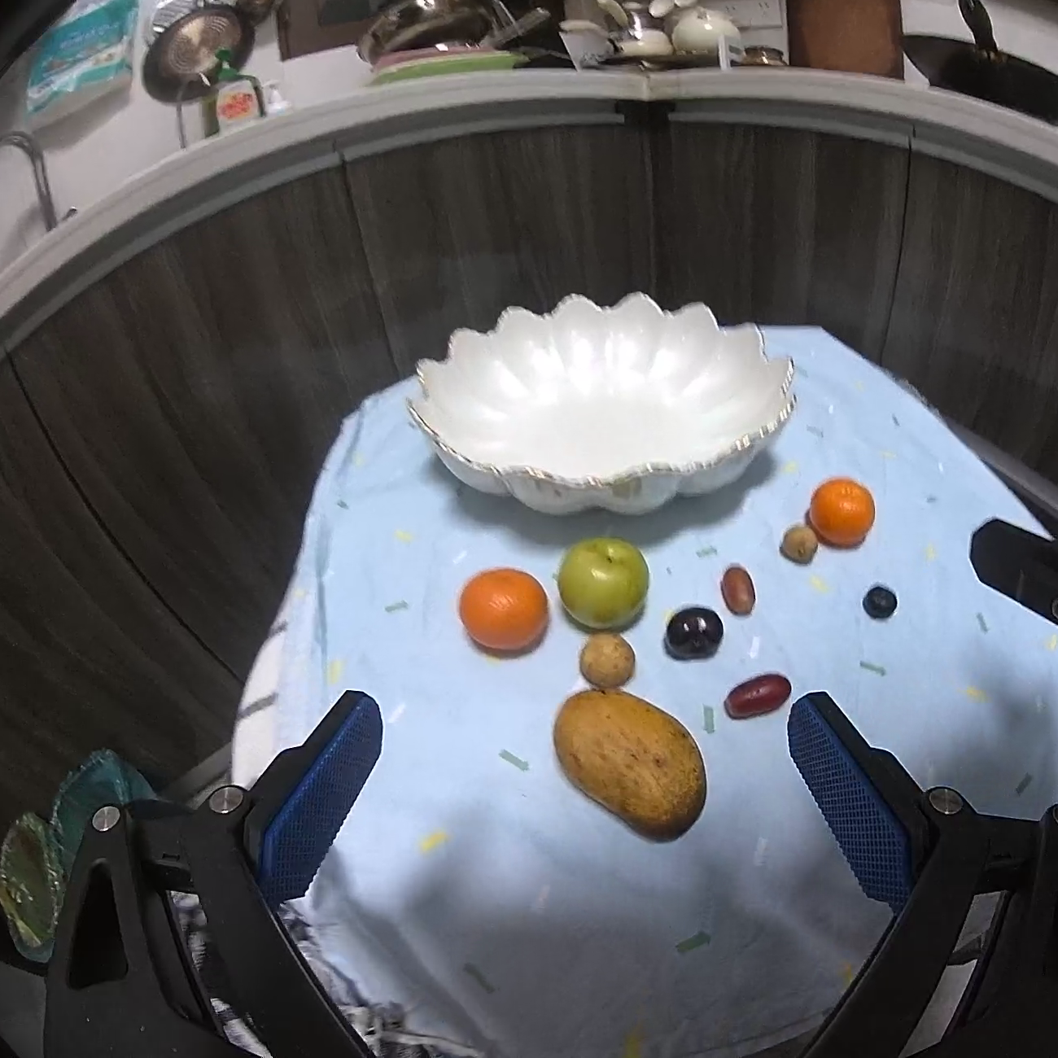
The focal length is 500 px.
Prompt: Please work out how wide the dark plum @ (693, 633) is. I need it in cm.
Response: 2.9 cm

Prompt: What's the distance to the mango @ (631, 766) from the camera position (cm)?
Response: 18.3 cm

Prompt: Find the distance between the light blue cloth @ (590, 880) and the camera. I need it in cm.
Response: 17.6 cm

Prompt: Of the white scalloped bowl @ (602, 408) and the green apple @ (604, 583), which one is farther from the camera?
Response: the white scalloped bowl

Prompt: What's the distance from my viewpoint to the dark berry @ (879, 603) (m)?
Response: 0.251 m

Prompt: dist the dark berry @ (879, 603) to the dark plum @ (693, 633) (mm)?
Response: 116 mm

